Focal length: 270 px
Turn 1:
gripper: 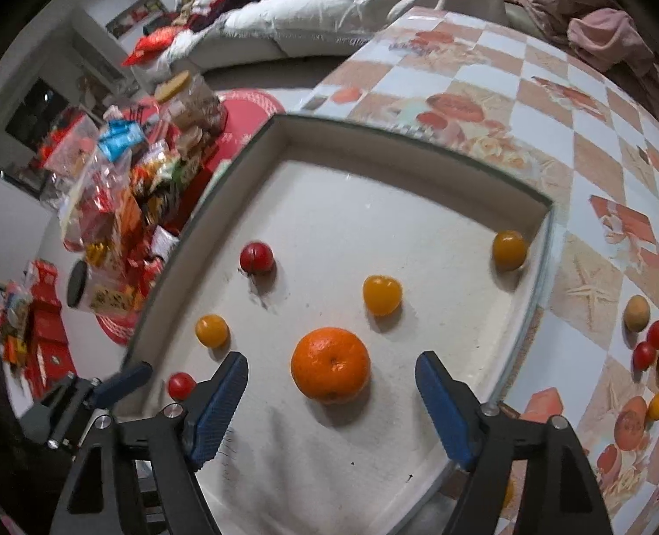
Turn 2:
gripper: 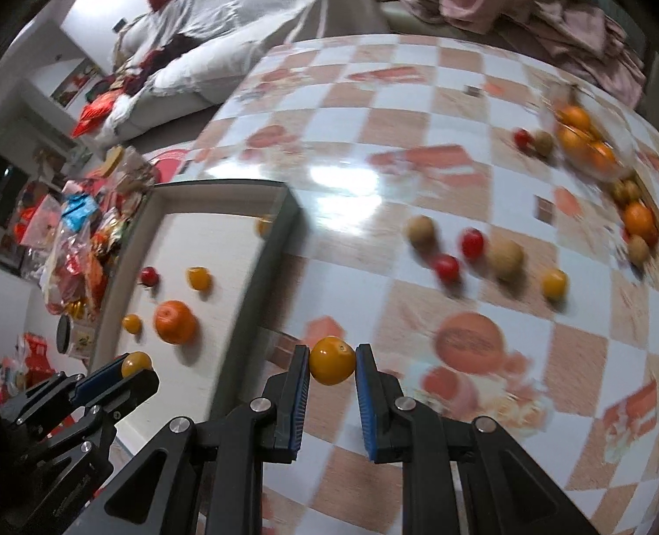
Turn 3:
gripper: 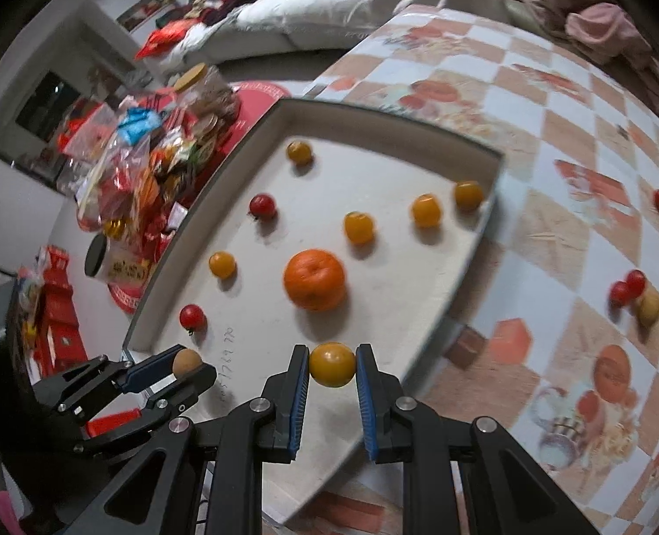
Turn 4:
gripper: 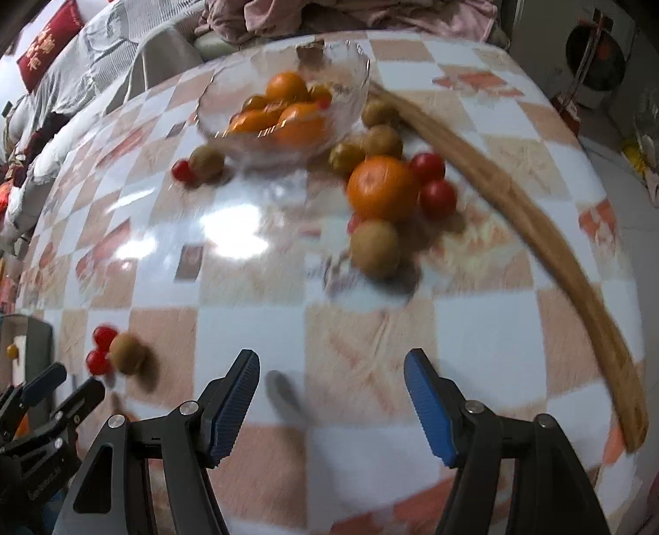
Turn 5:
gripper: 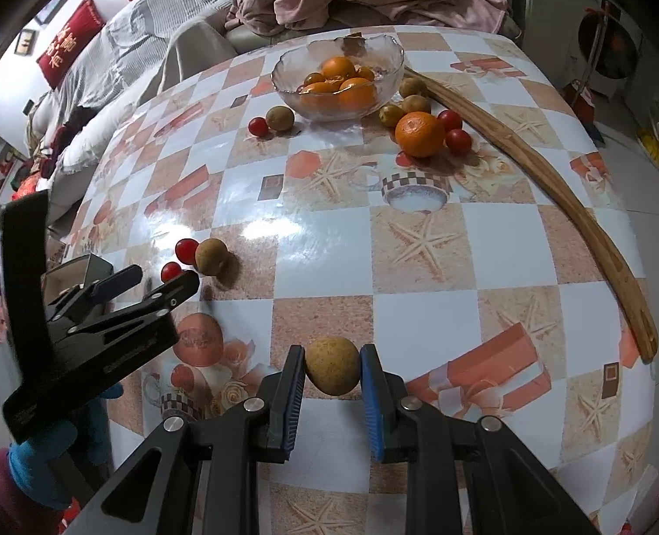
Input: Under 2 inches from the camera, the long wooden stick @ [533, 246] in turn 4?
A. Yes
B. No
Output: B.
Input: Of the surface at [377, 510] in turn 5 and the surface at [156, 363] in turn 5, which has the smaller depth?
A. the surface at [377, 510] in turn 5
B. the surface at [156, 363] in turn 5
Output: A.
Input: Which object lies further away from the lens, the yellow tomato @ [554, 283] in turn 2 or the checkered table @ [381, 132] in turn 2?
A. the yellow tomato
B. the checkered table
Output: B.
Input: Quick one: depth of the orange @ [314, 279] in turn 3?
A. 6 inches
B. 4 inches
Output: A.
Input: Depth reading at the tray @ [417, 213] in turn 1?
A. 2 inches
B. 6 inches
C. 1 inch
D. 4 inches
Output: B.
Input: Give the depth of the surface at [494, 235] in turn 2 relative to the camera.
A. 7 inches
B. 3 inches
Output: A.
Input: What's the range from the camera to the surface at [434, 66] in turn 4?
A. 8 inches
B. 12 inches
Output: A.
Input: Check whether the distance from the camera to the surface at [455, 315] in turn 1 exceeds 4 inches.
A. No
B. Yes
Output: B.
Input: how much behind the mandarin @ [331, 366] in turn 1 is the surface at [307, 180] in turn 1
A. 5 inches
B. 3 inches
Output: B.
